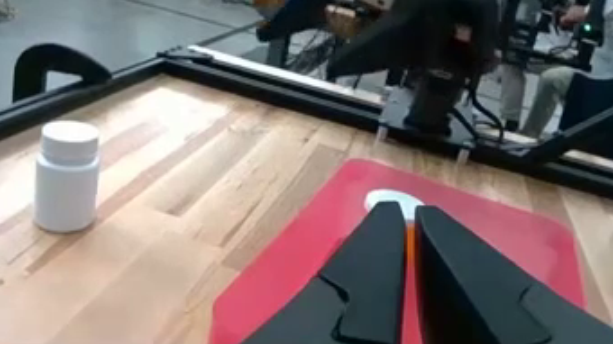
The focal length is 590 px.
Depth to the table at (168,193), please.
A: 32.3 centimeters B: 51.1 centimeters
B: 51.1 centimeters
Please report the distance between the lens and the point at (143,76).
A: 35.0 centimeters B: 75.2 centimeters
B: 75.2 centimeters
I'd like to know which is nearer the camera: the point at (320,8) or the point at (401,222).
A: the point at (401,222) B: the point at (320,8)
A: the point at (401,222)
